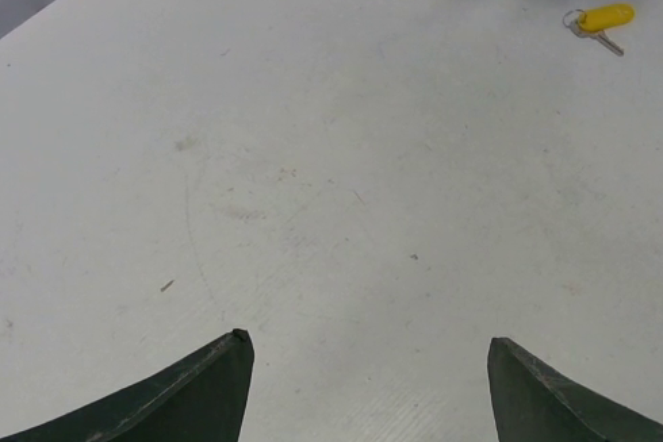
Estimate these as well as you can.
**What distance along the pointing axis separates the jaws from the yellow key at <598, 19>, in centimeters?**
37 centimeters forward.

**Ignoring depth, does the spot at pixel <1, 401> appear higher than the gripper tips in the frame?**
No.

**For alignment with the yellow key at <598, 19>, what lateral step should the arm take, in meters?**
0.18 meters to the right.

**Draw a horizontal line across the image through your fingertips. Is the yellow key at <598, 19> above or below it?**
Above.

